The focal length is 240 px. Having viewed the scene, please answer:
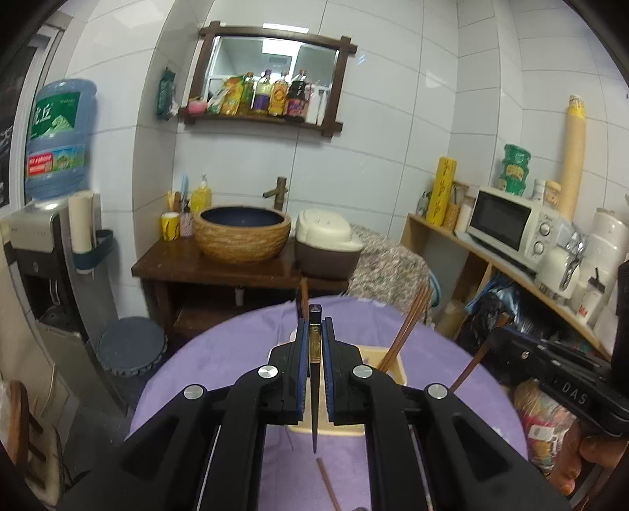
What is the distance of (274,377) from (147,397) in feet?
1.32

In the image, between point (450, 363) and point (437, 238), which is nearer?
point (450, 363)

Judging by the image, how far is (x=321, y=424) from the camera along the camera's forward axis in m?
0.31

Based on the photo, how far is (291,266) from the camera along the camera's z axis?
34.28 inches

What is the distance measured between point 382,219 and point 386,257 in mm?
488

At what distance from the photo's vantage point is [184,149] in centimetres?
92.3

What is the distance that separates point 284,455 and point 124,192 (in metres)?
0.86

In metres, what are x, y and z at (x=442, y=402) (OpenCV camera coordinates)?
(0.038, 0.041, 0.056)

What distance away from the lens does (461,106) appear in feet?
3.26

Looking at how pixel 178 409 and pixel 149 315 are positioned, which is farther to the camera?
pixel 149 315

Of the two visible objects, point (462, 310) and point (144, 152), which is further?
point (462, 310)

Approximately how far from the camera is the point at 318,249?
0.75 metres

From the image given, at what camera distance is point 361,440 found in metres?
0.31

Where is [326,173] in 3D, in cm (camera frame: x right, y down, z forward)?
(5.4, -44.2, 112.4)

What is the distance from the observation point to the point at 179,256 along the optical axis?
2.615 ft

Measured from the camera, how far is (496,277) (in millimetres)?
746

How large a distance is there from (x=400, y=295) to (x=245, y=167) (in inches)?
35.16
